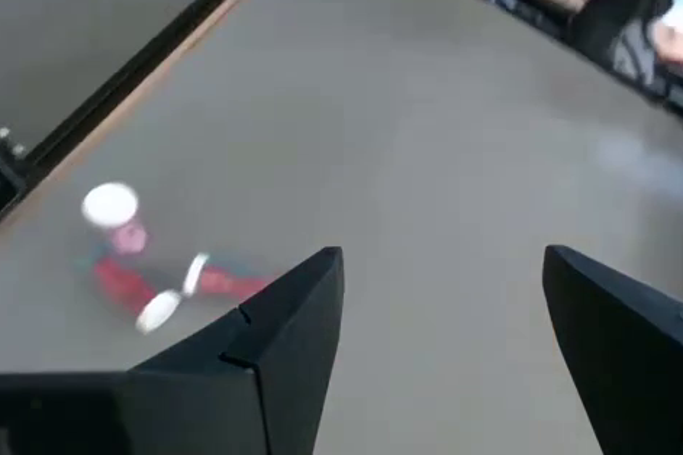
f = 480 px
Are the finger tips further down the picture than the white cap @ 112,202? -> Yes
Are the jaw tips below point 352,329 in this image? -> No
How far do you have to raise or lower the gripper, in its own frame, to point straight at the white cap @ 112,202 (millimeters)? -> 46 mm down
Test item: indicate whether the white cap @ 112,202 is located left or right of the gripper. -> Left
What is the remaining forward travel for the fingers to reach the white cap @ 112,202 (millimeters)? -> Approximately 157 mm
